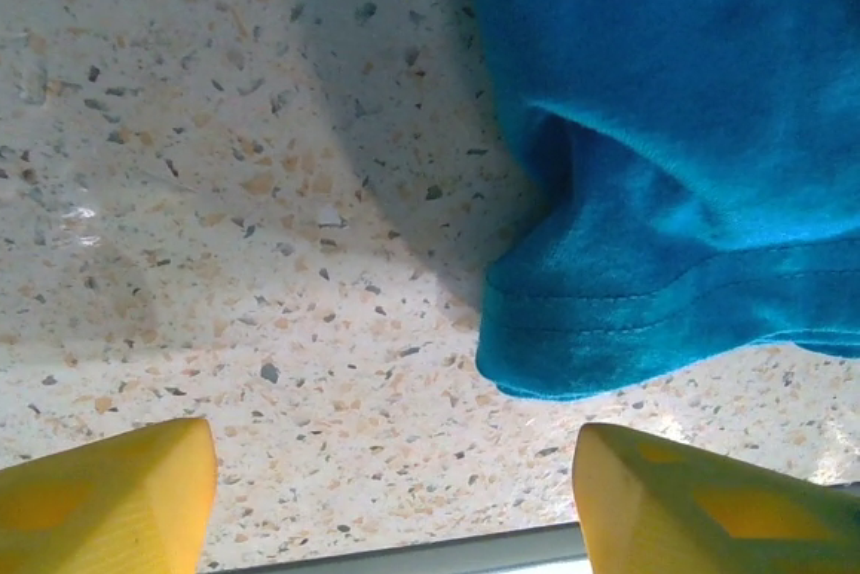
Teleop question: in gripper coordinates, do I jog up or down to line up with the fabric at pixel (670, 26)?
Up
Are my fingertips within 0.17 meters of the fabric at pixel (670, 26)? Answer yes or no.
Yes
